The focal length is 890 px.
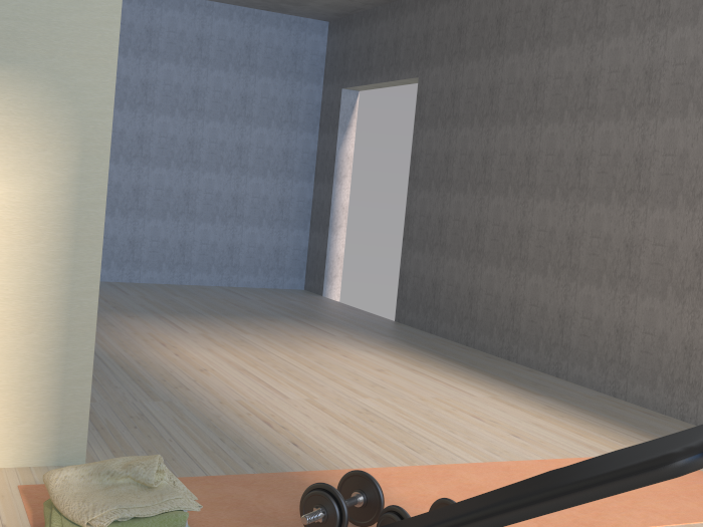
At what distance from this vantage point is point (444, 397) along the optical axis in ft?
15.9

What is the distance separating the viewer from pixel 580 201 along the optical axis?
18.5 ft

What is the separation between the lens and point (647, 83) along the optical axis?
5.19 metres

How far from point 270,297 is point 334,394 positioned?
3.79m

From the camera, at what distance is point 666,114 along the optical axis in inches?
199

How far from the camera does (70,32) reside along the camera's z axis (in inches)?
116

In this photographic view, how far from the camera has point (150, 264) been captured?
8.48m

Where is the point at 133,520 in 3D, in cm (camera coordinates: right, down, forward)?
(-58, 68, 234)

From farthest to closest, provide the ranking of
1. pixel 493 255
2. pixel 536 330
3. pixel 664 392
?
pixel 493 255 → pixel 536 330 → pixel 664 392

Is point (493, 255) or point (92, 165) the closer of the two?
point (92, 165)

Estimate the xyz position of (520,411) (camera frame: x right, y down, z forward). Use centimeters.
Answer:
(87, 76, 471)

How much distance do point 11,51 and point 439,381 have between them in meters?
3.20

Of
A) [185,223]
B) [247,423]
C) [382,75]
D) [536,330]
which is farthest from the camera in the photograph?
[185,223]

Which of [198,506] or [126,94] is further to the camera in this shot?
[126,94]

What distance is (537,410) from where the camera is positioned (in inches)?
188

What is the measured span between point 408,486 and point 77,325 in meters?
1.32

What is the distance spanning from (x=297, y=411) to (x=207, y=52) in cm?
522

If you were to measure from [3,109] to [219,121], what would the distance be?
584 cm

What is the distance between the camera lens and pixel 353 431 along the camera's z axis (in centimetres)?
396

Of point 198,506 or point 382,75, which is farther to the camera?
point 382,75

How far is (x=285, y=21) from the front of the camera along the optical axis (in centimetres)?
883

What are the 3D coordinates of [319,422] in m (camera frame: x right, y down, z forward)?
(-0.15, 0.72, 4.06)

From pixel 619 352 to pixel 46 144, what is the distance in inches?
142
